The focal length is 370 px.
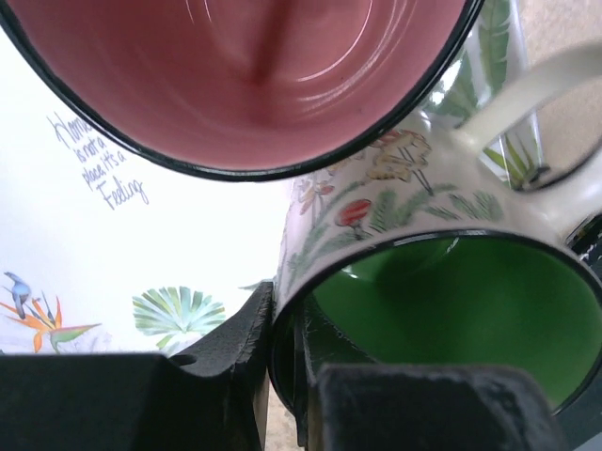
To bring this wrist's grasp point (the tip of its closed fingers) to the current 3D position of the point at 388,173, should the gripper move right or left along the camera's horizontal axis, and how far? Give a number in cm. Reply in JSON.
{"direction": "right", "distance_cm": 3.5}

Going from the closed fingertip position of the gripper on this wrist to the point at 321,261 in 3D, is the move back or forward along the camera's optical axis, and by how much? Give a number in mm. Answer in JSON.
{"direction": "back", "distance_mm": 48}

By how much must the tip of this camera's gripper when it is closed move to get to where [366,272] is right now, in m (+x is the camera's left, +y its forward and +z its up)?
(-0.042, 0.059, 0.000)

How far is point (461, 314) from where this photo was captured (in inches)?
6.68

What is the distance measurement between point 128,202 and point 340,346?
0.18m

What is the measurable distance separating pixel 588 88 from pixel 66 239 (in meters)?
0.30

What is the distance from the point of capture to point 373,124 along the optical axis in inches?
2.73

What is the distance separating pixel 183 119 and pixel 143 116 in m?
0.01

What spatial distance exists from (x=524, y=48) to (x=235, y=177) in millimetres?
164

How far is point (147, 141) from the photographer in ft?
0.24

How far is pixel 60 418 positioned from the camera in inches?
1.18

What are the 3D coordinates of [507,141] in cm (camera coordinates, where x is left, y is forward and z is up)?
(-10.3, 18.5, 4.4)

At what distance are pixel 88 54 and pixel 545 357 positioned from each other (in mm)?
162

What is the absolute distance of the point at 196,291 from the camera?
245 mm

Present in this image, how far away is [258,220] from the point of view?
0.705 feet

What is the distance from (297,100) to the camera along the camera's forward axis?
0.16m

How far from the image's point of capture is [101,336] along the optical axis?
0.901 feet

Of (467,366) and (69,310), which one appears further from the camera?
(69,310)

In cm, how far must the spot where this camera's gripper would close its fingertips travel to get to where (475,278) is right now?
8.8

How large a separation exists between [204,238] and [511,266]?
164mm

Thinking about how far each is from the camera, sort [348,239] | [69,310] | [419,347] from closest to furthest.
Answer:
[348,239] → [419,347] → [69,310]

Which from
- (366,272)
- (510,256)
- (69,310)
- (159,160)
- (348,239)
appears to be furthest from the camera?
(69,310)

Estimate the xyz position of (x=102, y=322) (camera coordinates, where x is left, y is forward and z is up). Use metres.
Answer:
(0.150, 0.267, -0.069)

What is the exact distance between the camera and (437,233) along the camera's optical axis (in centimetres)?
8.8

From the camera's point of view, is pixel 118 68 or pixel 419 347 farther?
pixel 419 347

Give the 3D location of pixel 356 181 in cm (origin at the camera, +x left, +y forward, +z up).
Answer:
(-1.7, 12.2, 1.6)

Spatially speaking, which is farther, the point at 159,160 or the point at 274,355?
the point at 274,355
